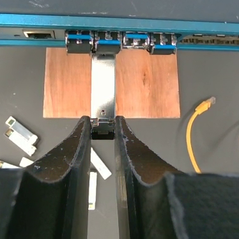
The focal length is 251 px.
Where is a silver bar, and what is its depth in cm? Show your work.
Location: (103, 85)
Opposite edges: (91, 93), (115, 93)
Span in pixels = 115 - 91 = 24 px
True span ≈ 1.3 cm
Distance = focal length × true span / span in pixels = 251 × 1.3 / 24 = 13.6 cm
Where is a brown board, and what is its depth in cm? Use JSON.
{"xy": [142, 82], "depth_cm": 41.7}
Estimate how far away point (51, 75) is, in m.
0.404
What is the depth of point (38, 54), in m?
0.415
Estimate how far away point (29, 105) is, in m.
0.398
